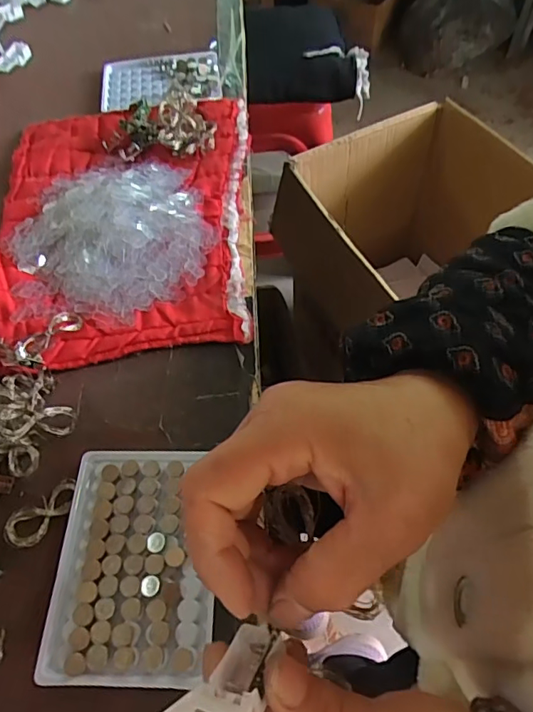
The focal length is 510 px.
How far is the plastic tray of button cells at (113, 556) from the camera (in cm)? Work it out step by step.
Edges: (123, 450), (123, 688)
Real size ≈ 14.2 cm
Apparent size = 688 − 450 = 238 px
Distance from the camera = focal length × real size / apparent size = 510 × 14.2 / 238 = 30.4 cm
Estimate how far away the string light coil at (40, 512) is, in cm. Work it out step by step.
Edges: (3, 534), (75, 488)
Real size ≈ 5.4 cm
Apparent size = √((75 − 3)² + (534 − 488)²) = 85 px
Distance from the camera = focal length × real size / apparent size = 510 × 5.4 / 85 = 32.4 cm
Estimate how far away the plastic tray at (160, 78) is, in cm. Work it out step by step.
Edges: (101, 89), (219, 74)
Real size ≈ 13.4 cm
Apparent size = √((219 − 101)² + (89 − 74)²) = 119 px
Distance from the camera = focal length × real size / apparent size = 510 × 13.4 / 119 = 57.4 cm
